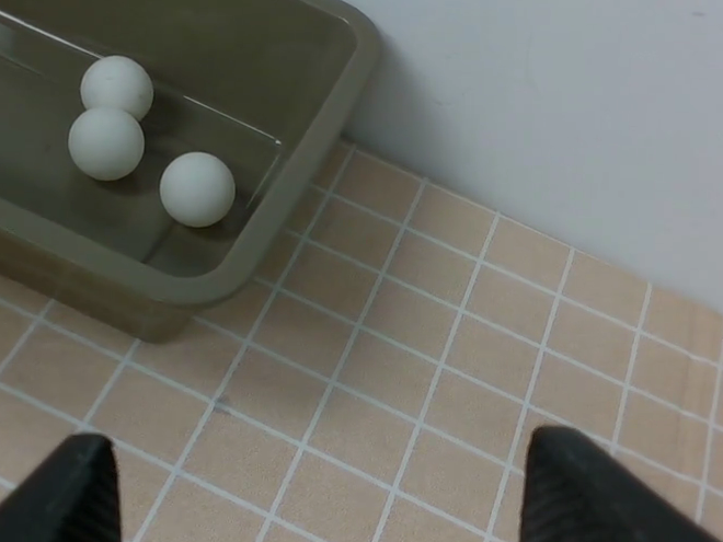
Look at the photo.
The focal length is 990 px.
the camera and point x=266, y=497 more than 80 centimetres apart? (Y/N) N
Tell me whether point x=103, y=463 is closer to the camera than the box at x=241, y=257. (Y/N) Y
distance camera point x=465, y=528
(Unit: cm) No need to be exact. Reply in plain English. It's about 47 centimetres away.
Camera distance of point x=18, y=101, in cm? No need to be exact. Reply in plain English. It's roughly 57 centimetres from the lens.
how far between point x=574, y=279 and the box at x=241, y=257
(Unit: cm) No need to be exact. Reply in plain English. They're about 24 centimetres apart.
